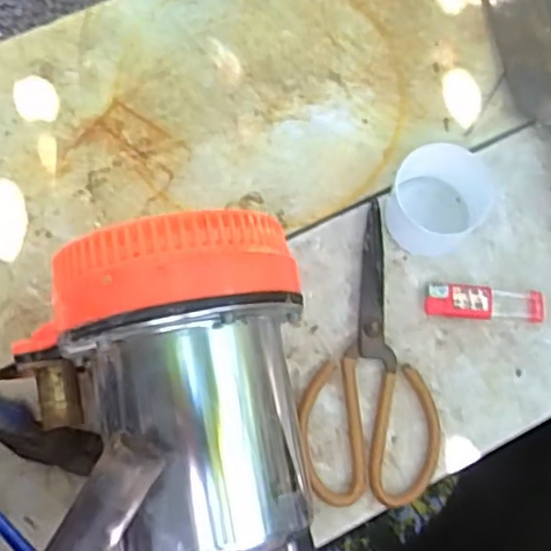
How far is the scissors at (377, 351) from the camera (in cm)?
47.6
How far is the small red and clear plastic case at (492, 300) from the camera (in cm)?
49.1
